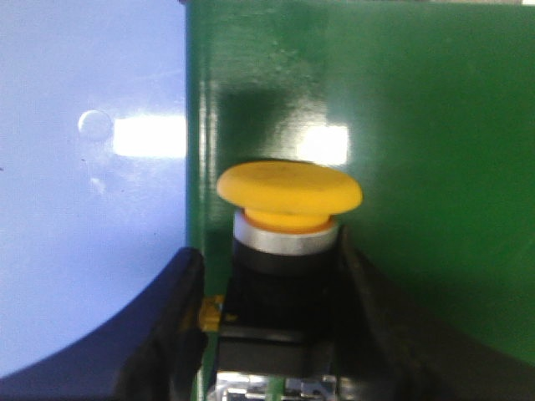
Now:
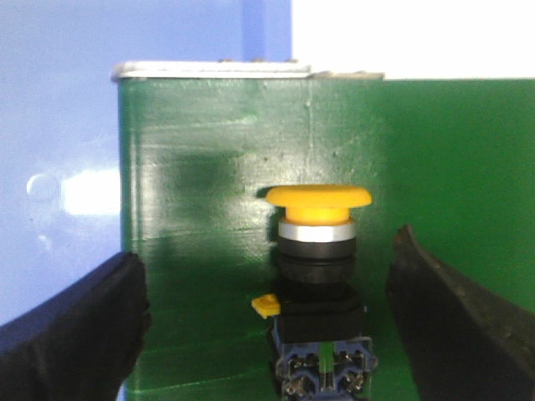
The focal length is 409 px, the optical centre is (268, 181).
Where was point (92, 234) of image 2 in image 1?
[147, 180]
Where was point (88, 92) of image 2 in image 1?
[145, 18]
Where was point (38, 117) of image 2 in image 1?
[91, 45]
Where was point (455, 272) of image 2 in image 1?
on the gripper
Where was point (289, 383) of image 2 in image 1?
moved
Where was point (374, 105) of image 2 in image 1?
[504, 39]
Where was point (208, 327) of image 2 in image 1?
hidden
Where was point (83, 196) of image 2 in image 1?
[138, 138]
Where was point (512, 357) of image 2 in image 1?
on the gripper
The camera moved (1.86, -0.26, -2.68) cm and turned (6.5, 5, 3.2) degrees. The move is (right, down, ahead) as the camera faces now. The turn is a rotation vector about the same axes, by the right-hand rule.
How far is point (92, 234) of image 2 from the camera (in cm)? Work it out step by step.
Match in image 1: (147, 180)
Lens distortion: small
Without the rotation = (147, 180) rotated by (-6.5, -5, -3.2) degrees = (107, 235)
Shift in x = 107 − 92 = 15 px
Pixels from centre = 107 − 268 = -161 px
Depth = (focal length × move right − pixels from centre × move ahead) / shift = (409 × 1.86 − (-161) × (-2.68)) / 15 = (760.74 − 431.48) / 15 = 329.26 / 15 = 22.0 cm
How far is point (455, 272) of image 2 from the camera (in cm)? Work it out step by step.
Match in image 1: it moves with the camera, so can't triangulate
Depth ≈ 8.8 cm
